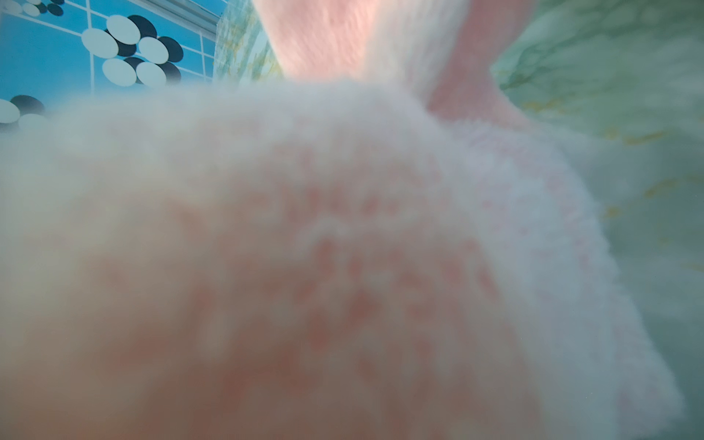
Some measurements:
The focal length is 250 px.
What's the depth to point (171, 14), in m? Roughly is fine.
0.55 m.
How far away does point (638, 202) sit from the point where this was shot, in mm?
68 mm.
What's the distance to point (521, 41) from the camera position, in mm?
93 mm.
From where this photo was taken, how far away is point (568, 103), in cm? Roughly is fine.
8 cm.
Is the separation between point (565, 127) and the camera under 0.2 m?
Yes.
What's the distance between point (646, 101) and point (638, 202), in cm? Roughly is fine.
3 cm.
